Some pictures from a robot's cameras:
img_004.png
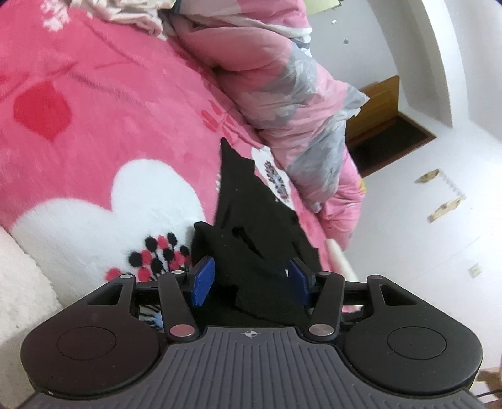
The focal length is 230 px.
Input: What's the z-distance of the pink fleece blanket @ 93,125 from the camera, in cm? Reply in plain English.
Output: Maybe 13 cm.
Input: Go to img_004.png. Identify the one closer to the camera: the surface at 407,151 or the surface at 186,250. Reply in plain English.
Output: The closer one is the surface at 186,250.
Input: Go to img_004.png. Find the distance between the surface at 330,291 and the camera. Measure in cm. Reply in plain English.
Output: Its depth is about 9 cm.
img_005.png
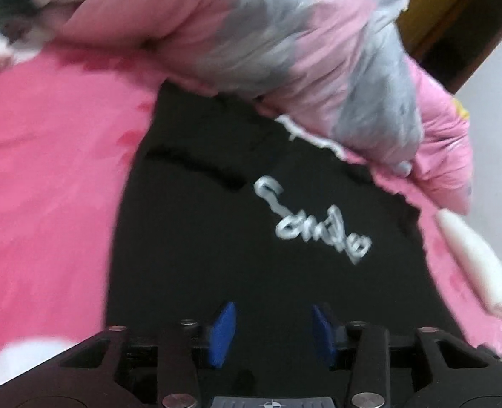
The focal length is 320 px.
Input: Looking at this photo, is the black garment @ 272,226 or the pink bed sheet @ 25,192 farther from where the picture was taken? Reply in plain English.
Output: the black garment
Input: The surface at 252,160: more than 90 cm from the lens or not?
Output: no
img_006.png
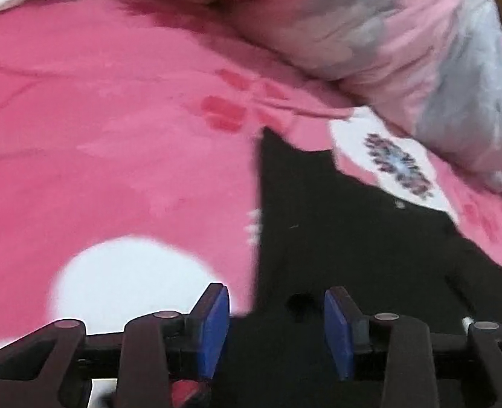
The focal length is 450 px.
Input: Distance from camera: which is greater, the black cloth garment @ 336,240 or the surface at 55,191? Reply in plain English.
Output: The black cloth garment @ 336,240 is more distant.
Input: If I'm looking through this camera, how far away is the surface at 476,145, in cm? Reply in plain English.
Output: Approximately 74 cm.
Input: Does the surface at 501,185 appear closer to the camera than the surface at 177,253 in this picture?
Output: no
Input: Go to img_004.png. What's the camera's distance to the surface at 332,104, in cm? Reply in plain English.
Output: The surface at 332,104 sits about 64 cm away.
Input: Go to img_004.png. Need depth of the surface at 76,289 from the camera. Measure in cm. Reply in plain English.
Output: That's 10 cm.
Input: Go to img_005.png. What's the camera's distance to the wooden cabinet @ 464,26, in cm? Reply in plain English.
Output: 186 cm.
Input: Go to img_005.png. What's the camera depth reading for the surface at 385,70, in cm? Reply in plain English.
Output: Estimated at 55 cm.
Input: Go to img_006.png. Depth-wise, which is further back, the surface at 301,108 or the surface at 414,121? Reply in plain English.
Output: The surface at 414,121, it's more distant.
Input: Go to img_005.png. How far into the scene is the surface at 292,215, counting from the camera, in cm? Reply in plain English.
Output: Roughly 36 cm from the viewpoint.
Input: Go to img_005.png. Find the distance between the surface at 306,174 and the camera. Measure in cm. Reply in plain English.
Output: Close to 46 cm.
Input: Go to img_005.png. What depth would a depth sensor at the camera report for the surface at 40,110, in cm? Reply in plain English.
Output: Estimated at 25 cm.
